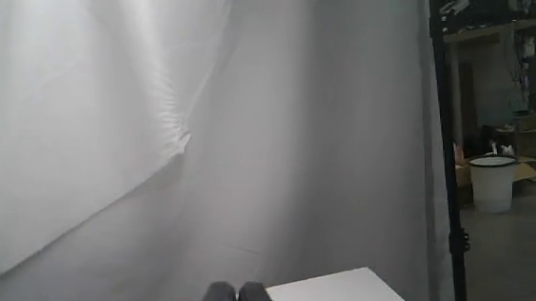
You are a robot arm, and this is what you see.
lens-to-white bucket distance (m): 2.50
the dark stand pole z distance from camera (m): 0.92
the white bucket end-to-end length (m): 0.32
est. distance the white bucket at (493, 183) to the dark stand pole at (447, 172) (m): 1.86
